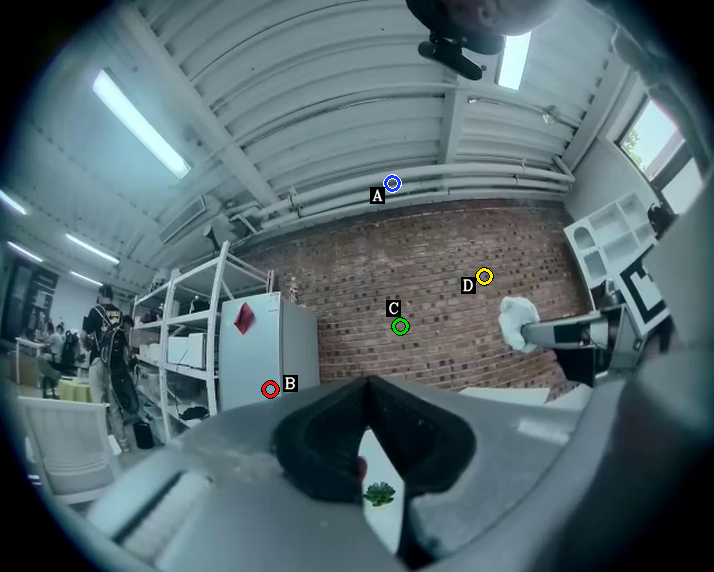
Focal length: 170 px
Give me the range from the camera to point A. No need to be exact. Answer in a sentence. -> That's 1.4 meters.
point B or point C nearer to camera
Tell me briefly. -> Point B.
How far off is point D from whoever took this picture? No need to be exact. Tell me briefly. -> Maybe 1.2 meters.
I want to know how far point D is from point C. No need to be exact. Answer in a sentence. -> It comes to 0.8 meters.
